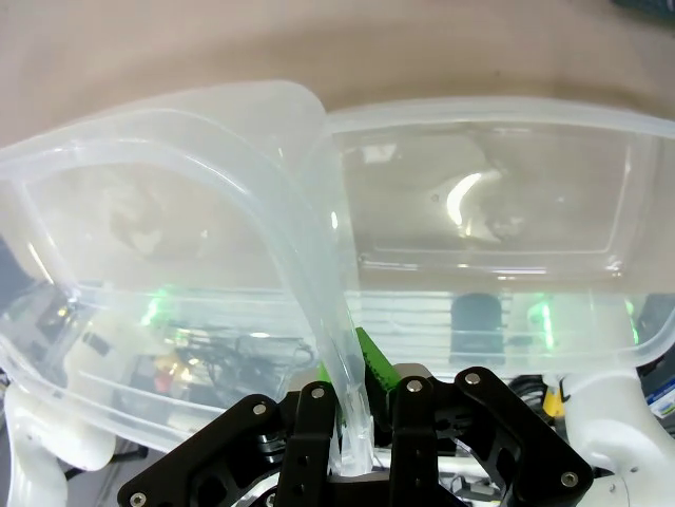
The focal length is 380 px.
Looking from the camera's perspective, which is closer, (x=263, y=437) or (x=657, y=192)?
(x=263, y=437)

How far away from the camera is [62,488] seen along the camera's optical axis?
18.22 inches

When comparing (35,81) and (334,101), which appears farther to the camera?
(35,81)

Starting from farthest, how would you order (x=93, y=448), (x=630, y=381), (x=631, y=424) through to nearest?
(x=93, y=448), (x=630, y=381), (x=631, y=424)

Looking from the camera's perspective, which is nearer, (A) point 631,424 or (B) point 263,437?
(B) point 263,437

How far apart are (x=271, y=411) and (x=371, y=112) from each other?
0.790ft

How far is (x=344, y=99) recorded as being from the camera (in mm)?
277

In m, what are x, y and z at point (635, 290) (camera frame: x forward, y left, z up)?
(0.314, -0.311, -0.031)

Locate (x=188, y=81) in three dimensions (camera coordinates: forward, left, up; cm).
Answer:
(29.1, 13.0, 15.6)

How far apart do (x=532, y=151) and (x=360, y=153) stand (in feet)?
0.46

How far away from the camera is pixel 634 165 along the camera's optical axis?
24.3 centimetres

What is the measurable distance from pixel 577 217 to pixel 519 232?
5.6 centimetres

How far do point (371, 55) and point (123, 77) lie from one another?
0.23 m

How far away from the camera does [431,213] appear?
12.72 inches

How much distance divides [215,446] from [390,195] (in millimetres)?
268

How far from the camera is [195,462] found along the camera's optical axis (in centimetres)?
8.2

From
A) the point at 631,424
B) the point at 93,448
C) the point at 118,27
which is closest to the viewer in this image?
the point at 118,27

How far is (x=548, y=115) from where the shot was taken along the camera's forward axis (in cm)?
24.4

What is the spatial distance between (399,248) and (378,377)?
24.5cm

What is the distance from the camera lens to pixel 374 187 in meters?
0.32

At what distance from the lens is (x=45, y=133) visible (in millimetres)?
357

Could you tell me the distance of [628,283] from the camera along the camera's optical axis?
1.024 ft

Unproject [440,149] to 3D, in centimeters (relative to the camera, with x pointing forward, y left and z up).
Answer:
(28.5, -8.0, 8.8)
